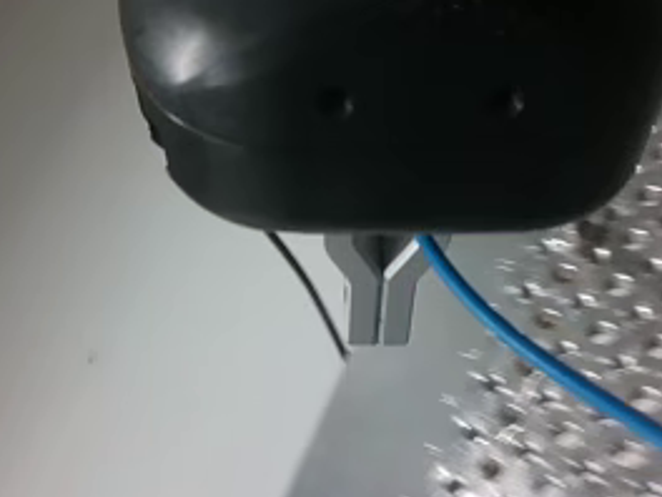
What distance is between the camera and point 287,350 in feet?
3.920

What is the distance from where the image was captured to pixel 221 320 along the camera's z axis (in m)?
1.282

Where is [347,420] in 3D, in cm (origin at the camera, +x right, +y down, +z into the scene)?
(0.6, 6.8, 29.6)

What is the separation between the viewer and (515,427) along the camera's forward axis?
269mm

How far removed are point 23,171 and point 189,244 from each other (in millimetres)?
602

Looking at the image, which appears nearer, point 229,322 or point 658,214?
point 658,214

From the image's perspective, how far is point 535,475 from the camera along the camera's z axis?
0.843 feet

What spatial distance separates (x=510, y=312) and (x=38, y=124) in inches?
69.62

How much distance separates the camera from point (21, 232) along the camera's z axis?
1.650 meters

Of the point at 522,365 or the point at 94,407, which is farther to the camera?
the point at 94,407

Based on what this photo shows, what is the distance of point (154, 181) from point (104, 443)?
54.9cm

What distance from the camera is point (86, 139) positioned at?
1.736 meters

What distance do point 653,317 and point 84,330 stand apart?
1.282m

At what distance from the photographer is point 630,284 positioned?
27.9cm

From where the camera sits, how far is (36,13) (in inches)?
84.90

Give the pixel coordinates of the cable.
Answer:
(610,410)

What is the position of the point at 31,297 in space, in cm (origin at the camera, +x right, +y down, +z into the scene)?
(-60.2, 9.8, 152.3)

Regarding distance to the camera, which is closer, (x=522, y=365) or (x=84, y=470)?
(x=522, y=365)
